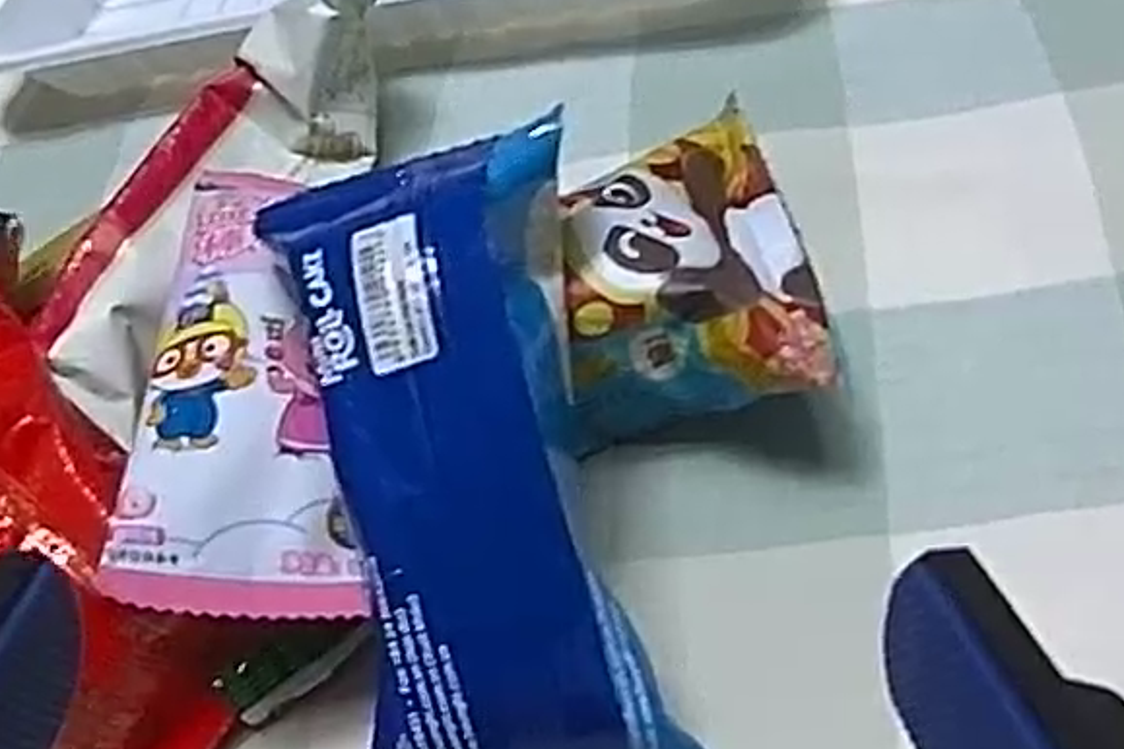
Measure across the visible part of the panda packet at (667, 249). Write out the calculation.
True size ~ 5.2 cm
Edge pixels: (643, 156), (711, 414)
Size in the image = sqrt((711 - 643)**2 + (414 - 156)**2) = 267 px
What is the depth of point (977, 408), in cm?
20.8
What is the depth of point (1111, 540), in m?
0.180
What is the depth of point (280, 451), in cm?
19.4
